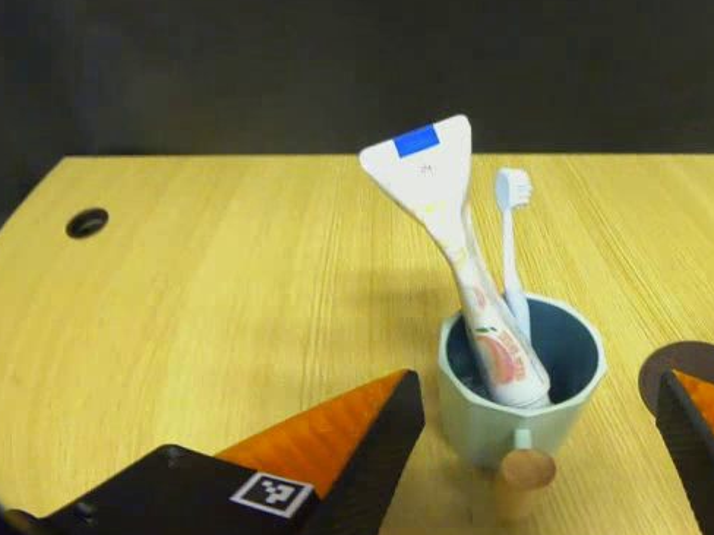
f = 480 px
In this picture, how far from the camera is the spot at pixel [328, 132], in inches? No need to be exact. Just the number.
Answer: 20
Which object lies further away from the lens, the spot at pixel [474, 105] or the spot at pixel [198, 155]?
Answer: spot at pixel [198, 155]
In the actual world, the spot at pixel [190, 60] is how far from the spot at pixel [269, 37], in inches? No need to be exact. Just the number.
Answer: 4
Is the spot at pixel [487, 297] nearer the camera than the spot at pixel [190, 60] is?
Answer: Yes
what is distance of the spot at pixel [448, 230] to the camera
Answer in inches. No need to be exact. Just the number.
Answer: 8
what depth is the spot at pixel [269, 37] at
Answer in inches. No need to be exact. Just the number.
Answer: 17
